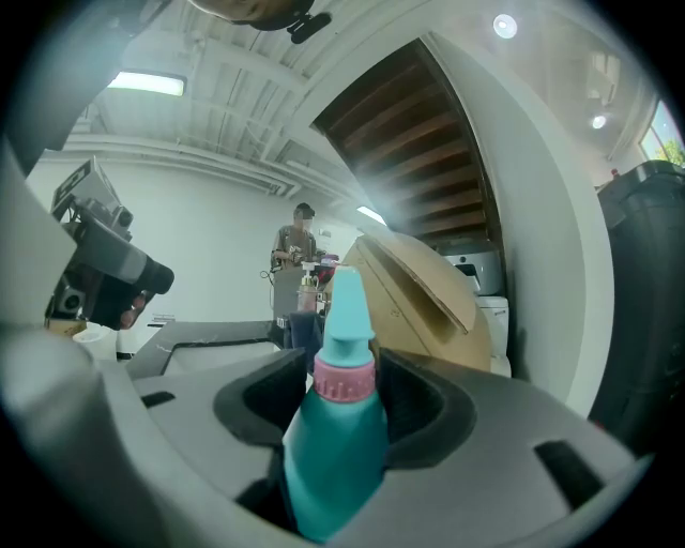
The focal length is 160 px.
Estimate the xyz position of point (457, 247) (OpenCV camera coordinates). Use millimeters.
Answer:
(817, -171, 1005)

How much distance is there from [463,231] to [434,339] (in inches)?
79.07

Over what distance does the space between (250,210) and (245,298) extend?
4.272 feet

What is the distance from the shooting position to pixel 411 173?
144.3 cm

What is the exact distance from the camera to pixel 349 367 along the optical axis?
0.07 meters

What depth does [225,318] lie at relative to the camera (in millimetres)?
1905

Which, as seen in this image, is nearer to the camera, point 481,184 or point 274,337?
point 274,337

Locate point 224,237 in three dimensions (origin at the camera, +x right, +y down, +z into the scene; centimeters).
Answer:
(-164.8, -48.2, 193.2)

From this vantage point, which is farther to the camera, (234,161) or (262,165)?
(262,165)

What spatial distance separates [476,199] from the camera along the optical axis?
4.184 feet

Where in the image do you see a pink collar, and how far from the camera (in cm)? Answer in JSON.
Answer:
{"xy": [345, 381], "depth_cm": 6.4}

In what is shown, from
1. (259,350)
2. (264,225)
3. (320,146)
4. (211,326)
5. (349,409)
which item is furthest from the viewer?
(264,225)

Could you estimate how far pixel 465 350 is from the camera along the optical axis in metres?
0.25

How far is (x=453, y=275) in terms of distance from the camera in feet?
1.32

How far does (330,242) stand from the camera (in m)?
3.01

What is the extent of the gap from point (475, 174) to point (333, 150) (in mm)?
1537

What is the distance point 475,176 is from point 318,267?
1.65 m

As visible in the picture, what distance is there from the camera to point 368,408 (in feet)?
0.23
